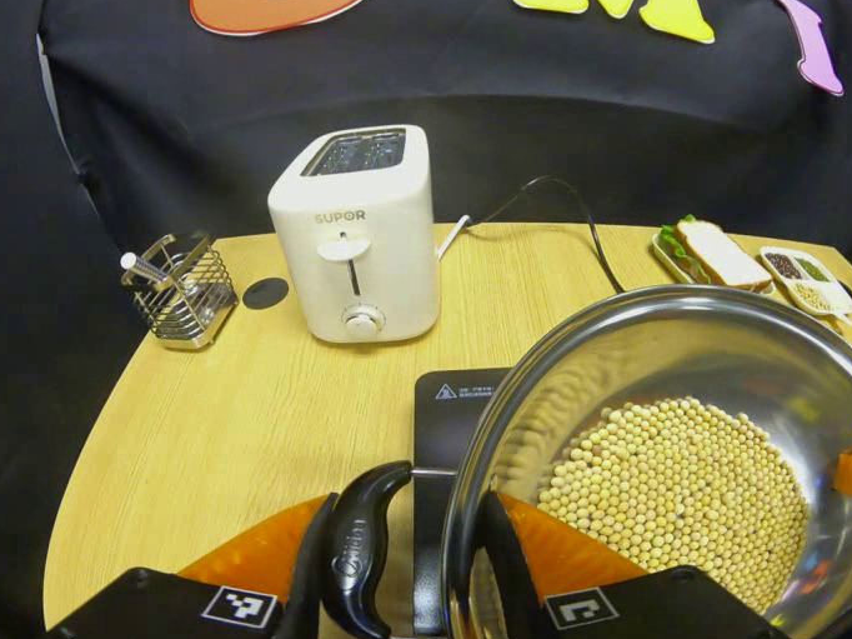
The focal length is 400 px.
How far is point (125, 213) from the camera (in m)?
0.48
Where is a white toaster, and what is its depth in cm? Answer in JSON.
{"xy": [352, 194], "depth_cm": 23.9}
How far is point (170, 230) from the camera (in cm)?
51.9
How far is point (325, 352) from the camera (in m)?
0.34
